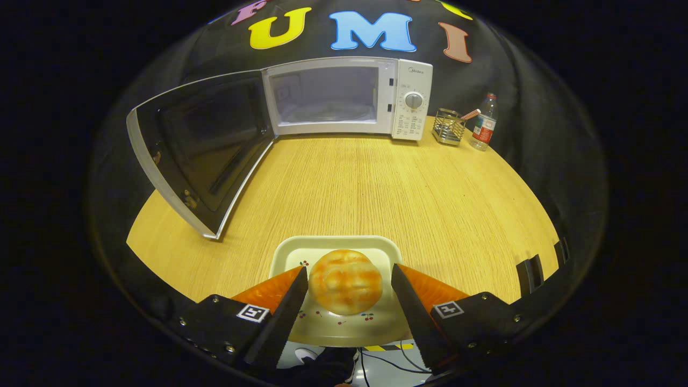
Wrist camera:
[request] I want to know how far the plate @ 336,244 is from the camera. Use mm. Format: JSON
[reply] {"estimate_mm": 202}
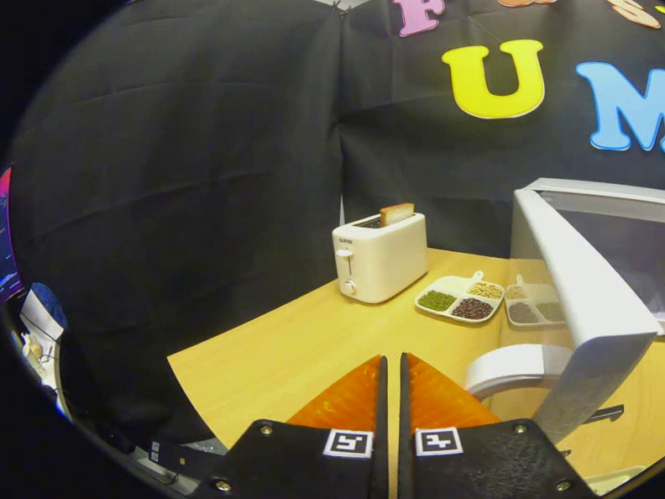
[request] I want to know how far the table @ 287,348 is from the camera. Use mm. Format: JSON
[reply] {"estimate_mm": 426}
